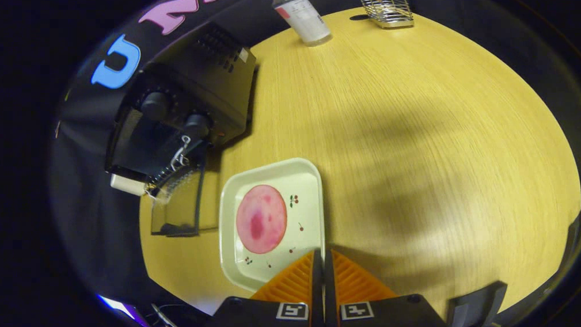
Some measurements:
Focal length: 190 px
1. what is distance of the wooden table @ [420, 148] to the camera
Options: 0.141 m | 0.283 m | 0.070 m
0.141 m
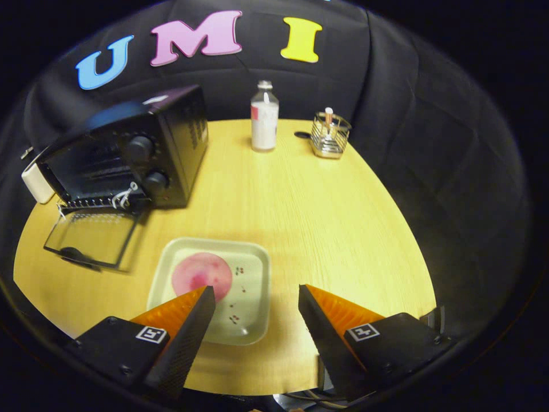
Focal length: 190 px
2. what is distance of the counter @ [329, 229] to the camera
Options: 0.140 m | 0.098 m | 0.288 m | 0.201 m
0.288 m
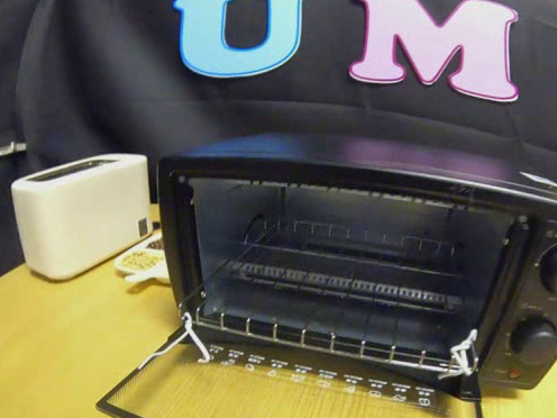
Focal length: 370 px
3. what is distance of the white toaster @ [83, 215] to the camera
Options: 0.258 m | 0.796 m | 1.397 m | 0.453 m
0.453 m
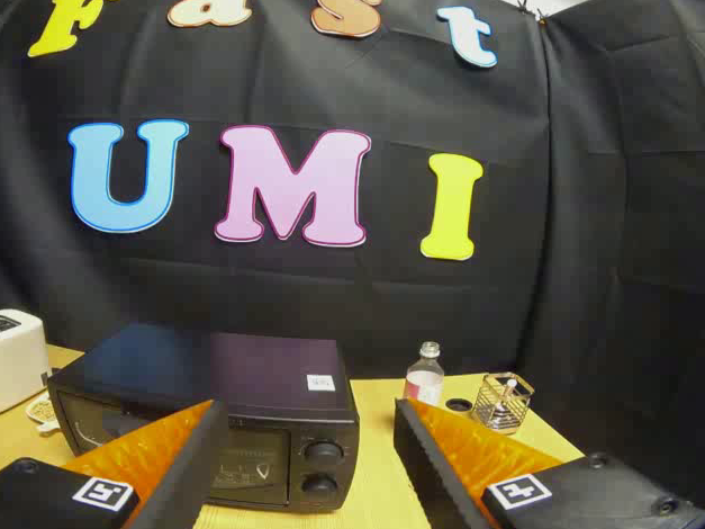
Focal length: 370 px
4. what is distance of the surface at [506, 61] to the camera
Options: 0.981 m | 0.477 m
0.981 m
